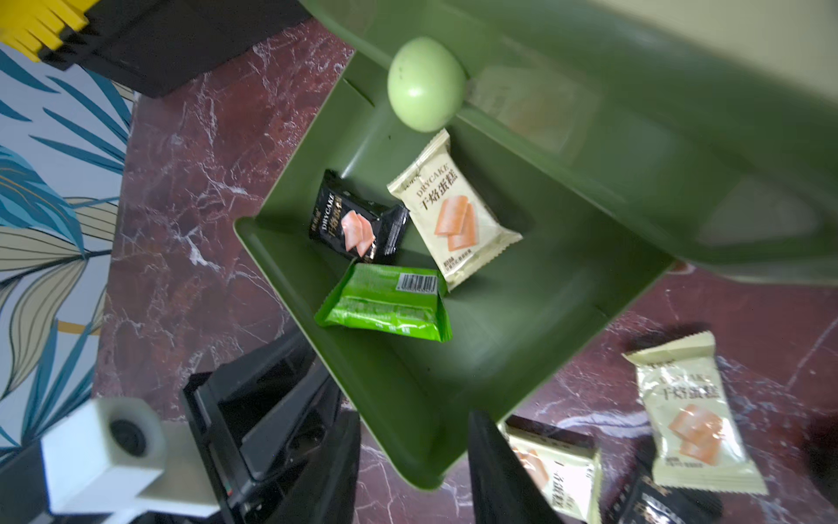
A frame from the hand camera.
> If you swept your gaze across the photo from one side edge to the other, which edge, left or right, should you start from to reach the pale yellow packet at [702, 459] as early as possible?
Right
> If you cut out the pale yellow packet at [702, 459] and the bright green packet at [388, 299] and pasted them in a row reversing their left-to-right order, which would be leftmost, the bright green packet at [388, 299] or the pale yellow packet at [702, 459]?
The pale yellow packet
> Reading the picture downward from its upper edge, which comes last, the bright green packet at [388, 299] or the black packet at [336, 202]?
The bright green packet
